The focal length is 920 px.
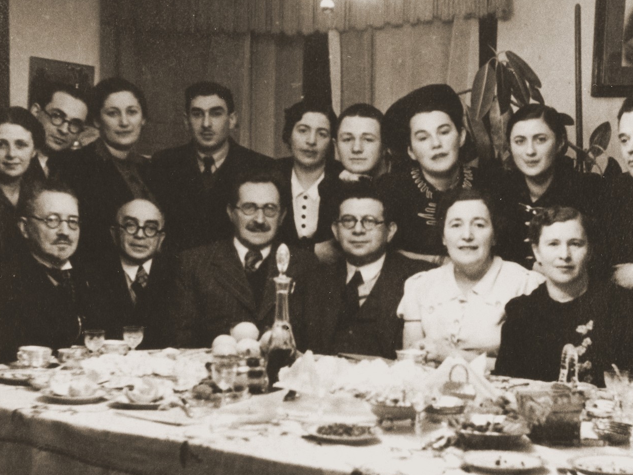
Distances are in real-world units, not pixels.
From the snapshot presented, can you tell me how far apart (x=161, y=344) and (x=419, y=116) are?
5.31ft

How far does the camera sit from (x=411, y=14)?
4115mm

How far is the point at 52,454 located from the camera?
2.64 metres

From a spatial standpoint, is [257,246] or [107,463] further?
[257,246]

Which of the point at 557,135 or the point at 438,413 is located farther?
the point at 557,135

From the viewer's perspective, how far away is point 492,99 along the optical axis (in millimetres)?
3897

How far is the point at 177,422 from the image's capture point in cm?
250

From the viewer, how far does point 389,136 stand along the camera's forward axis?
13.7 ft

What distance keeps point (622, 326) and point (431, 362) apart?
38.0 inches

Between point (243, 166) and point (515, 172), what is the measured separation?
130cm

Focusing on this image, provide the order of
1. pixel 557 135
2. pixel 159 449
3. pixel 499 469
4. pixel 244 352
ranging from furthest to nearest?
pixel 557 135 > pixel 244 352 > pixel 159 449 > pixel 499 469

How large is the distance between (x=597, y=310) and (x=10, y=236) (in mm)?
2576

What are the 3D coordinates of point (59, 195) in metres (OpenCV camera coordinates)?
(-1.19, -0.20, 4.30)

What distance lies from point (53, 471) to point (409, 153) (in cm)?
215

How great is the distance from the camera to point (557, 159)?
3.83 metres

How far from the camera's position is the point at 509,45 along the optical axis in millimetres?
3920

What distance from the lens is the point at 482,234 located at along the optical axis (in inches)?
154

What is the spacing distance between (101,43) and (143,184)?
0.70 m

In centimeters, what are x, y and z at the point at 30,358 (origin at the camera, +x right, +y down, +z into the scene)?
(-100, 42, 327)

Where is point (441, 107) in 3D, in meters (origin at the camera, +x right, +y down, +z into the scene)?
(0.55, -0.57, 4.03)

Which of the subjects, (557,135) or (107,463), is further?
(557,135)

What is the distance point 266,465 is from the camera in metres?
2.20

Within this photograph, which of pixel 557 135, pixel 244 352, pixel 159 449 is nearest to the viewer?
pixel 159 449
